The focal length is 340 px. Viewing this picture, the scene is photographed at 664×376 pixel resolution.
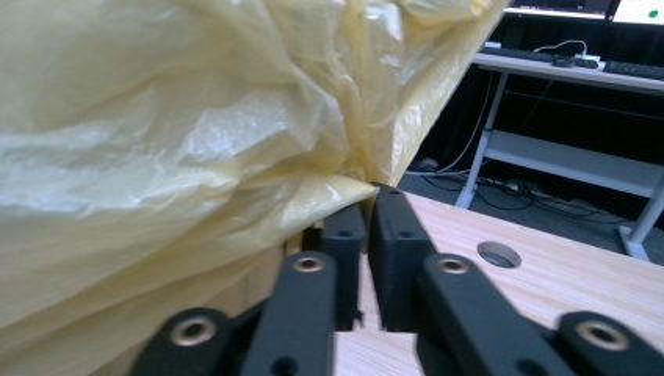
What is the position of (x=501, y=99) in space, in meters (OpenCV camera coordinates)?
(0.848, -0.440, 1.683)

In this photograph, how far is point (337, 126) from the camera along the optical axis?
10.4cm

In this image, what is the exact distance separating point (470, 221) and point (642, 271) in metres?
0.194

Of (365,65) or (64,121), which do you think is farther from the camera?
(365,65)

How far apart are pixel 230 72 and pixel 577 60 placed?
5.149 ft

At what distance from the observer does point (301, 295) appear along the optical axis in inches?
2.37

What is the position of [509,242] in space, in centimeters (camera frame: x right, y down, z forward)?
(22.6, 6.8, 42.9)

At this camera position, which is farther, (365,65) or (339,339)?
(339,339)

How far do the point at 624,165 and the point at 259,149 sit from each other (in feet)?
6.342

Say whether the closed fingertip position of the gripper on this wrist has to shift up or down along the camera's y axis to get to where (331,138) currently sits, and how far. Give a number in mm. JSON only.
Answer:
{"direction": "up", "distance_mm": 22}

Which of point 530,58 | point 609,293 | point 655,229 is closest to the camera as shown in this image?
point 609,293

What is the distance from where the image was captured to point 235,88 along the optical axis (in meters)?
0.097

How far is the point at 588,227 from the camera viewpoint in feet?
5.374

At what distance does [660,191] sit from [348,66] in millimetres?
1880

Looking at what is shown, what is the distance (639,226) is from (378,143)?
6.231 ft

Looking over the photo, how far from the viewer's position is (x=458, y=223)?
0.459m

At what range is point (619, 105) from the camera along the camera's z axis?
1.430 meters

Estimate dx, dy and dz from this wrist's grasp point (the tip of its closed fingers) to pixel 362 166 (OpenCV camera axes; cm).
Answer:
(0.3, -1.4, 1.3)

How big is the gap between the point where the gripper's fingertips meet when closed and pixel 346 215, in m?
0.024

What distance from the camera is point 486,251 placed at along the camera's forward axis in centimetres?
40.9

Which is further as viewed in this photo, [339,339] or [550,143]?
[550,143]

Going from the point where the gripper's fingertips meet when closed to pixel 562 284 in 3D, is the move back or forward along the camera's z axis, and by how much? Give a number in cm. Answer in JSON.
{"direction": "forward", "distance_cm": 25.4}

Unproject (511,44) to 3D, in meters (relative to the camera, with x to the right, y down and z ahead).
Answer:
(0.822, -0.655, 1.543)

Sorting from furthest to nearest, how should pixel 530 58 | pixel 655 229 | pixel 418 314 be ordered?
pixel 655 229, pixel 530 58, pixel 418 314

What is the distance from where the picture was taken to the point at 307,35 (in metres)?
0.098

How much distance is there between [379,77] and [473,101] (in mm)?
1897

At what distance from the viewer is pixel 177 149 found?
0.309 feet
